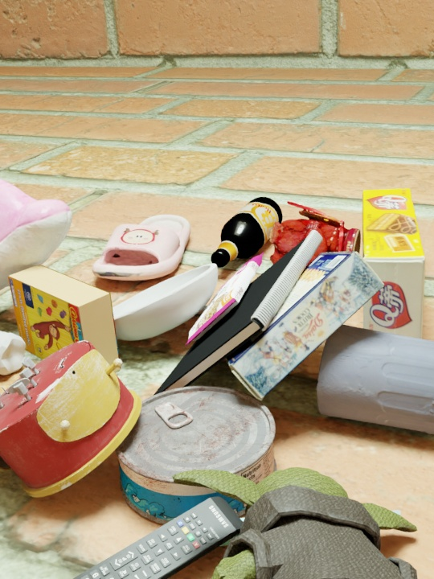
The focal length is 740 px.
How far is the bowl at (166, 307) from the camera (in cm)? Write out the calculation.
Opposite edges: (115, 329), (217, 282)
Physical size ≈ 12.4 cm
Apparent size = sqrt((217 - 115)^2 + (329 - 282)^2) = 112 px
Distance = focal length * physical size / apparent size = 740 * 12.4 / 112 = 81.9 cm
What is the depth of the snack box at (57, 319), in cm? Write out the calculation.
Opposite edges: (14, 313), (113, 313)
Physical size ≈ 10.4 cm
Apparent size = 113 - 14 = 99 px
Distance = focal length * physical size / apparent size = 740 * 10.4 / 99 = 77.7 cm
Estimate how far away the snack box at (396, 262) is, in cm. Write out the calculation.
Opposite edges: (393, 188), (392, 333)
Physical size ≈ 16.6 cm
Apparent size = sqrt((393 - 392)^2 + (333 - 188)^2) = 145 px
Distance = focal length * physical size / apparent size = 740 * 16.6 / 145 = 84.7 cm
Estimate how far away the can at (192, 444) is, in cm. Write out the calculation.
Opposite edges: (117, 454), (274, 454)
Physical size ≈ 12.7 cm
Apparent size = 274 - 117 = 157 px
Distance = focal length * physical size / apparent size = 740 * 12.7 / 157 = 59.9 cm
